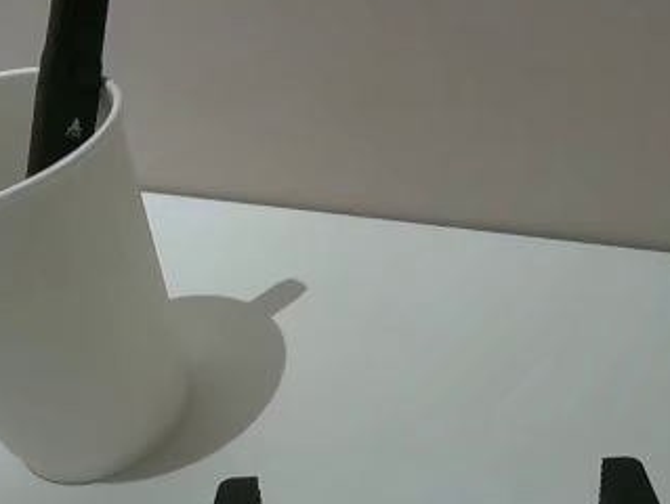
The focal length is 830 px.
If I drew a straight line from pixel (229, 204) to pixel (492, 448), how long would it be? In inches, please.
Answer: I'd say 7.5 in.
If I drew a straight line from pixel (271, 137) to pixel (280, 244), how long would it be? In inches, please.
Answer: I'd say 2.2 in.
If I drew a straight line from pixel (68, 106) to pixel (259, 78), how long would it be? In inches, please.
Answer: I'd say 5.3 in.
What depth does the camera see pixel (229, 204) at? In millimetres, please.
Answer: Depth: 395 mm.
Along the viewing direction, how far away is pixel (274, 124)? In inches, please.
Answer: I'd estimate 14.9 in.
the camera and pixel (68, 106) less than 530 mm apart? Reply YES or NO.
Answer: YES
